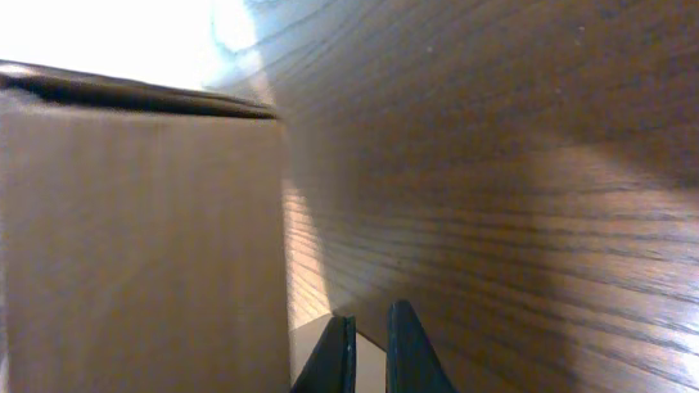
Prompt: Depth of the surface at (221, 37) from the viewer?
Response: The depth is 305 millimeters.

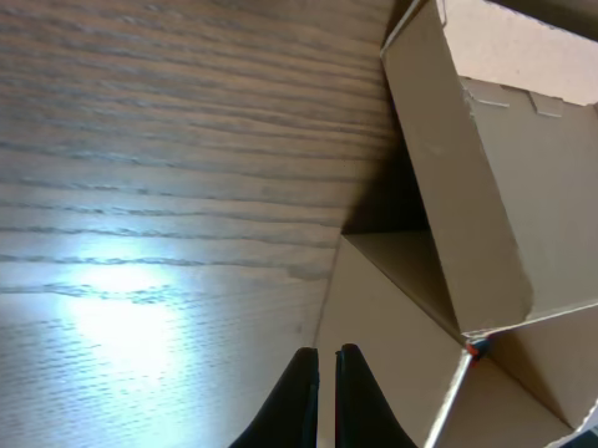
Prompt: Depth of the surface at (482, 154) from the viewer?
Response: The depth is 142 millimeters.

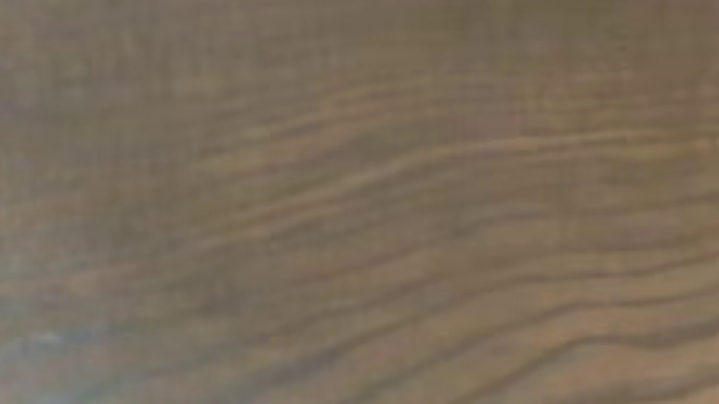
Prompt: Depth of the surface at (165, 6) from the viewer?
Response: The depth is 339 millimeters.

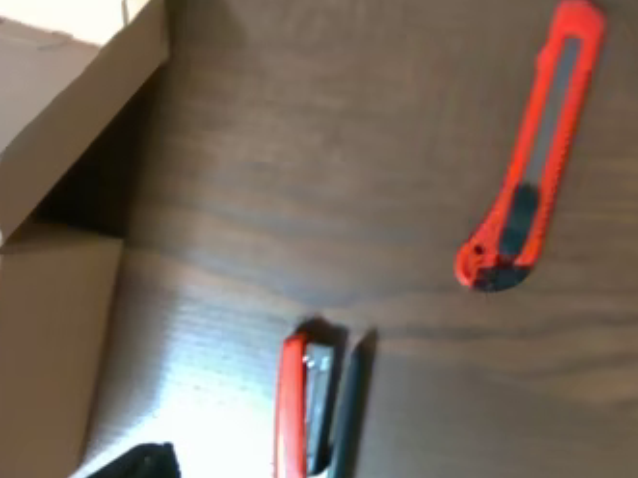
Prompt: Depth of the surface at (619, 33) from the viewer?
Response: The depth is 294 millimeters.

